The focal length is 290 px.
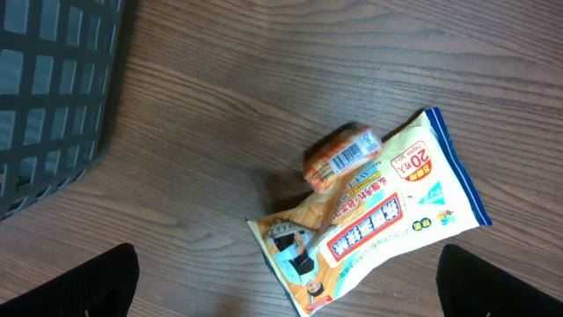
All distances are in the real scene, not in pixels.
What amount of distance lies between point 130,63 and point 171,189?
14.3cm

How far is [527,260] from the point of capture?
31.4cm

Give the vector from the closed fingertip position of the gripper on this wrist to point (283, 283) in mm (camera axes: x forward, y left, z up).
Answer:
(190, -2, -90)

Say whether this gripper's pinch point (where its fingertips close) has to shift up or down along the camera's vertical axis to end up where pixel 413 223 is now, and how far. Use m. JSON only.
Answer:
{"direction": "down", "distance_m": 0.033}

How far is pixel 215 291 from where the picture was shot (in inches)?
13.70

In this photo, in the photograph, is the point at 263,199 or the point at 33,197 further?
the point at 263,199

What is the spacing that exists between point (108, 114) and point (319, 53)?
9.10 inches

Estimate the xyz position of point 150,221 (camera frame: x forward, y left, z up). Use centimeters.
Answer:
(33.7, 15.6, -7.3)

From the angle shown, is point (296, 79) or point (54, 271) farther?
point (54, 271)

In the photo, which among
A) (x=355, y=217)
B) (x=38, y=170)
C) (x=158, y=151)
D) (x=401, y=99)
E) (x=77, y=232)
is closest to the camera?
(x=38, y=170)

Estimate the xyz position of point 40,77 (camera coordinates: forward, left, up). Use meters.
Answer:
(0.184, 0.158, 0.054)

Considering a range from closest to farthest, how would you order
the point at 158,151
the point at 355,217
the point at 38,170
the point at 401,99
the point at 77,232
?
the point at 38,170
the point at 355,217
the point at 401,99
the point at 158,151
the point at 77,232

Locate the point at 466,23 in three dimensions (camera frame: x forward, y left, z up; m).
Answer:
(0.274, -0.178, 0.132)

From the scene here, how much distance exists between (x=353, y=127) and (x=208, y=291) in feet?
0.858

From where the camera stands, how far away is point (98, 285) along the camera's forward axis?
0.077 m

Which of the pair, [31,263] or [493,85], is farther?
[31,263]

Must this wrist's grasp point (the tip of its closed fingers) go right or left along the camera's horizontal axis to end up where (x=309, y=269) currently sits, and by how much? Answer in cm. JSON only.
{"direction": "right", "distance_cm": 2.6}

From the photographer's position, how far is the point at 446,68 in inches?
11.13

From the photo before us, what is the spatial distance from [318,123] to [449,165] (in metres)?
0.138

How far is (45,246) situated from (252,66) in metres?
0.340

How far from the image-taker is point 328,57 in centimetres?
28.8

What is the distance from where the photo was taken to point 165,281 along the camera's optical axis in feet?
1.150

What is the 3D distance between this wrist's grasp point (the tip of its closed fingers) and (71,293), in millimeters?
57

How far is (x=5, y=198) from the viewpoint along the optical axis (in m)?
0.188

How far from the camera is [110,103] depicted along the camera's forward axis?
298 millimetres

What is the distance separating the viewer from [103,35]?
237 mm

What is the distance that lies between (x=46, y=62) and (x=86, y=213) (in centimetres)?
21.8
